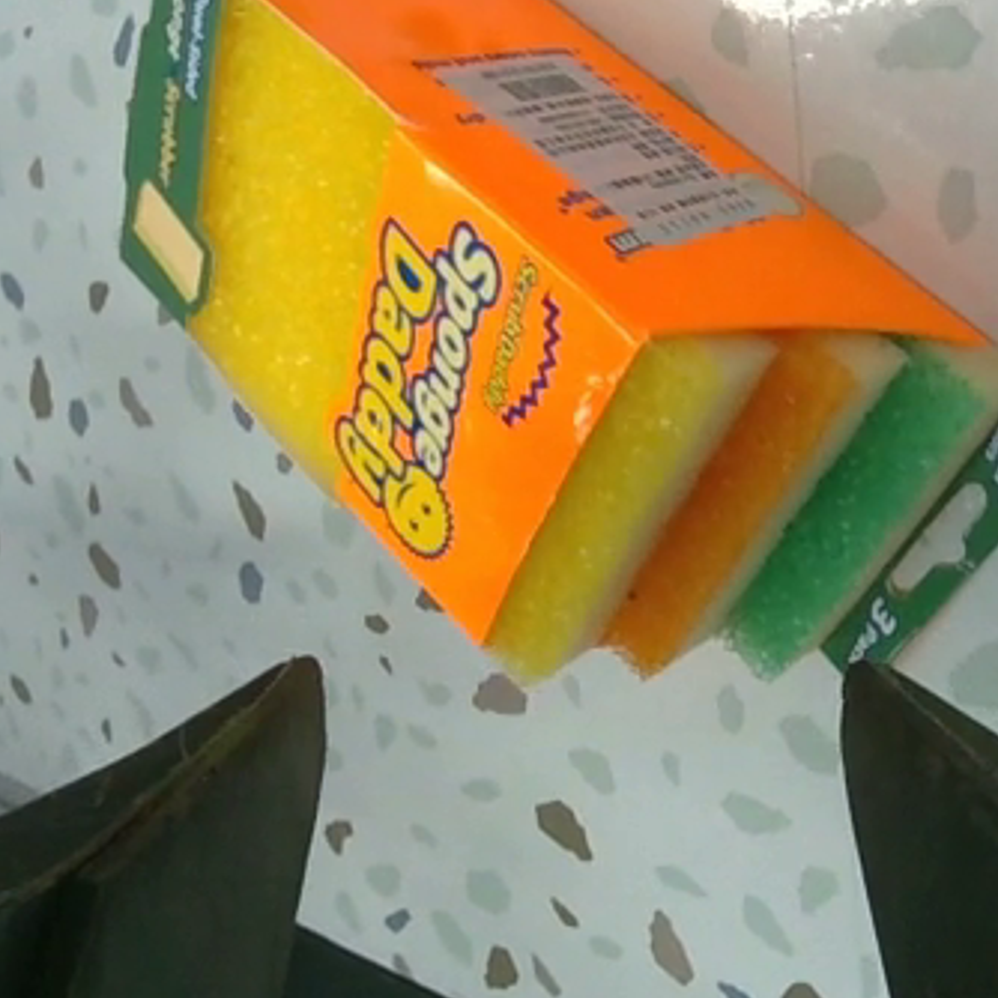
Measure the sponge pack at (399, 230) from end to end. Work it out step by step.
Real span ≈ 15.6 cm
Opposite edges: (148, 33), (863, 594)
Span in the image = √((863 − 148)² + (594 − 33)²) = 909 px
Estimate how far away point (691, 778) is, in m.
0.27
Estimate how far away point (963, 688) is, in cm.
21.9
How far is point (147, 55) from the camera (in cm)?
20.2
